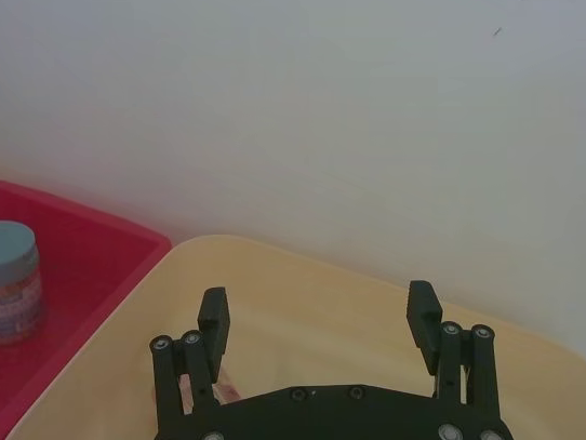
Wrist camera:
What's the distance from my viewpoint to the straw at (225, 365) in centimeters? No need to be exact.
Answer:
Can't see any straw
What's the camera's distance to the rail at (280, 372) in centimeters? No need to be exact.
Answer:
No rail visible
Point to the cream tray, then give the depth in centimeters.
Answer:
(515, 354), 34 centimetres
am i right that the spot at pixel (95, 117) is further from camera than the spot at pixel (401, 152)
Answer:
Yes
